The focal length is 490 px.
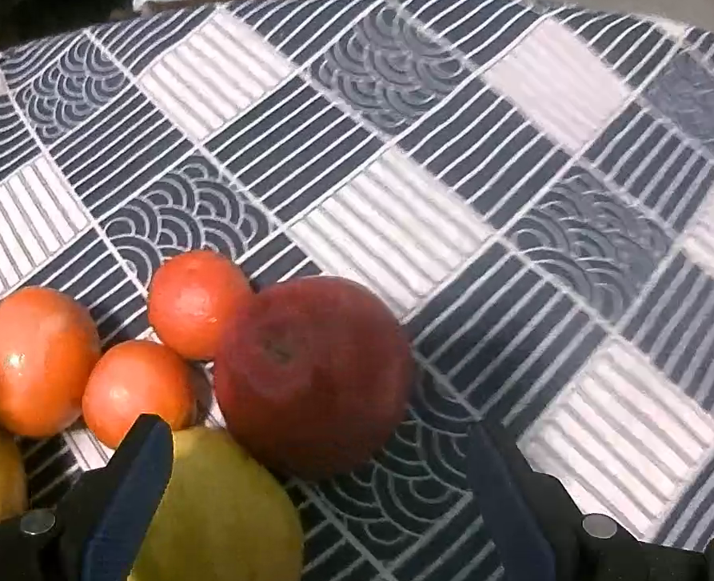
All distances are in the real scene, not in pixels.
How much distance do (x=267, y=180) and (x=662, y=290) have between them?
208 mm

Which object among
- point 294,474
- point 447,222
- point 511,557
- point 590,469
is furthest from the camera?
point 447,222

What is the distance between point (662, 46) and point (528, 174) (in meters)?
0.16

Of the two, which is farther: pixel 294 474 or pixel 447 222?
pixel 447 222

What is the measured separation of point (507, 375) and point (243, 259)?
0.13m

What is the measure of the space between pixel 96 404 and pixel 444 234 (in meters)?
0.17

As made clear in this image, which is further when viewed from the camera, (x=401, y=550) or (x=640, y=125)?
(x=640, y=125)

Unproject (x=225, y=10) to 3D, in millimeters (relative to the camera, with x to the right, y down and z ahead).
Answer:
(-80, -179, 270)

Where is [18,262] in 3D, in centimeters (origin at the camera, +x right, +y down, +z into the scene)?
(-18.5, -1.6, 22.5)

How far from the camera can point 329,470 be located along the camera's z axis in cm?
15.9

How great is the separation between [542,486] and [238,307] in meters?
0.12

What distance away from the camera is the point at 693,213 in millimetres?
224

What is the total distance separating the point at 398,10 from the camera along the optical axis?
26.3 cm

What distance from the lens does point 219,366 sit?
165mm

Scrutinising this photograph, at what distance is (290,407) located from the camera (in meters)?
0.15

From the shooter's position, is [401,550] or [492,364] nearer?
[401,550]

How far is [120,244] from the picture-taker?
23.3 centimetres

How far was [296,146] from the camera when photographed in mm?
254

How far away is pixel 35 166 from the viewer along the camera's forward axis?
0.813ft

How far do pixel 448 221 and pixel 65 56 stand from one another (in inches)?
11.13

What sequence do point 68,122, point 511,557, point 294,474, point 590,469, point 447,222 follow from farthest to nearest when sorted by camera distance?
point 68,122
point 447,222
point 590,469
point 294,474
point 511,557

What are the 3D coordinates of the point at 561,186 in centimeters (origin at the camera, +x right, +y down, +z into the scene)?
(10.8, -5.4, 23.9)

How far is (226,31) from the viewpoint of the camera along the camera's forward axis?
0.27 meters
